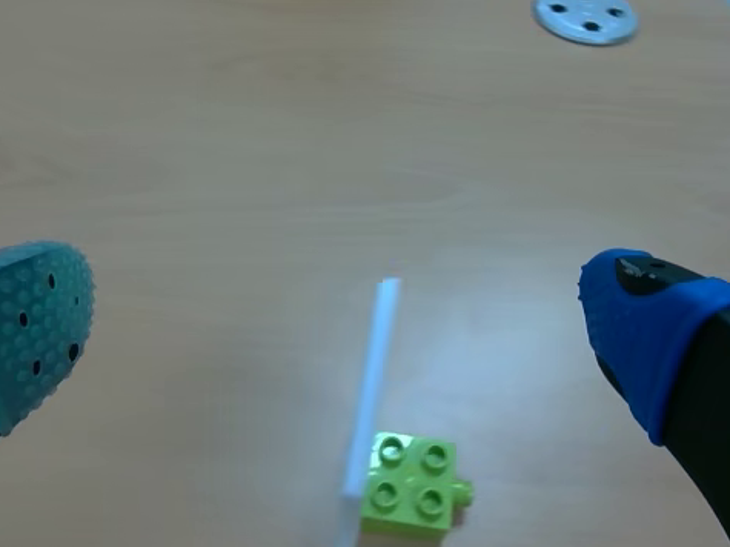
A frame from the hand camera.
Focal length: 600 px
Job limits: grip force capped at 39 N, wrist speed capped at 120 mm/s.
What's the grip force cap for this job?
The grip force is capped at 39 N.
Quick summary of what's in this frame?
A light wooden surface with a green toy brick, a thin pale stick beside it and a pale blue disc with holes near the top edge, with a teal and a blue gripper finger at the sides.
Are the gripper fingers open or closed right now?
Open, wide apart
Estimate depth: pixel [664, 381].
Approx. 8.9cm
The green brick located at [414, 484] — depth?
Approx. 23.0cm
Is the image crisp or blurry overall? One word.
Blurry
